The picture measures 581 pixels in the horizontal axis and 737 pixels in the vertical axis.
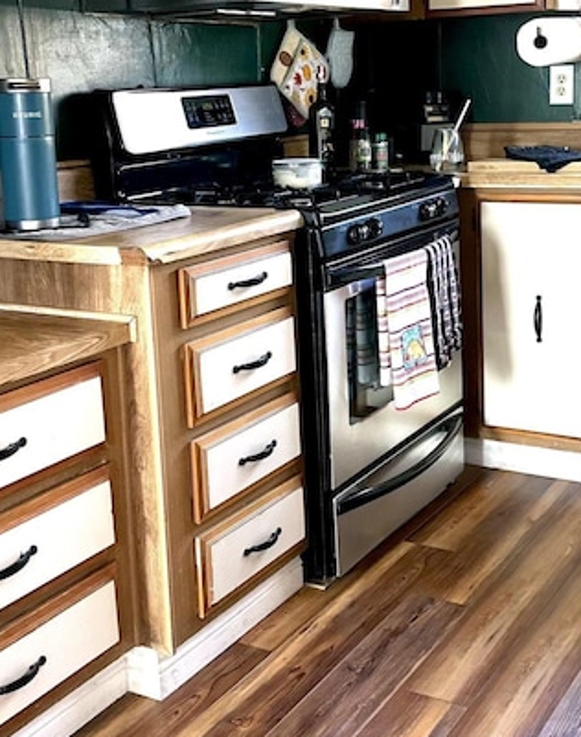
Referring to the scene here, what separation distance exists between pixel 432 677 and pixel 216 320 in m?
0.88

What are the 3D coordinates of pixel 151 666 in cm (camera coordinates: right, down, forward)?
(-29, 62, 238)

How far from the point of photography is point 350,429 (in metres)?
2.78

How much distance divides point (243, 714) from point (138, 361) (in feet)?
2.44

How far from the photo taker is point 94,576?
88.5 inches

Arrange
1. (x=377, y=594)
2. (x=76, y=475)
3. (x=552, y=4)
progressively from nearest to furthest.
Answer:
(x=76, y=475) < (x=377, y=594) < (x=552, y=4)

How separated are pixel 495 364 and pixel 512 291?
0.82ft

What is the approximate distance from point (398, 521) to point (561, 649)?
2.32 feet

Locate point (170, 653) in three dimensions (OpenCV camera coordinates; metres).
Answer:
(-0.25, 0.59, 2.38)

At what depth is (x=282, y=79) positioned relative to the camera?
3.44 m

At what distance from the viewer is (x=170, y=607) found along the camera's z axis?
2355 millimetres

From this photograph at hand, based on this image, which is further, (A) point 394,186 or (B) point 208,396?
(A) point 394,186

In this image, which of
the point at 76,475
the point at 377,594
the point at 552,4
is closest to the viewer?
the point at 76,475

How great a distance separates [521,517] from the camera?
3.17m

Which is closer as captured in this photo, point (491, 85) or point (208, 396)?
point (208, 396)

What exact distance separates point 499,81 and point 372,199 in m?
1.15

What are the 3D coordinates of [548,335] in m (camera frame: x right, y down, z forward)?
(0.78, -0.10, 3.32)

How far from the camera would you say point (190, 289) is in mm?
2300

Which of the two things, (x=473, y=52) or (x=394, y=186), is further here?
(x=473, y=52)

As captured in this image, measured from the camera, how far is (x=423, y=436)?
3149 mm

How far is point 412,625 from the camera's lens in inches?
102

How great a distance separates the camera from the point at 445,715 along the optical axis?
7.32 ft

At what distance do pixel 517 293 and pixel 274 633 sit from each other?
4.34 ft
